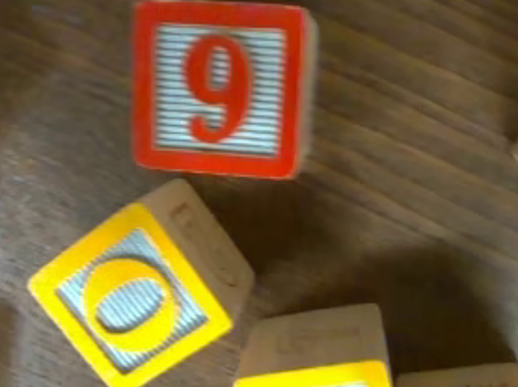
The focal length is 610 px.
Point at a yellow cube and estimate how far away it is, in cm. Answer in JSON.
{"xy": [140, 293], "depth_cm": 11.7}
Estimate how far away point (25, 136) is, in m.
0.144
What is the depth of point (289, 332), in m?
0.137
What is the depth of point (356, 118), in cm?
13.6
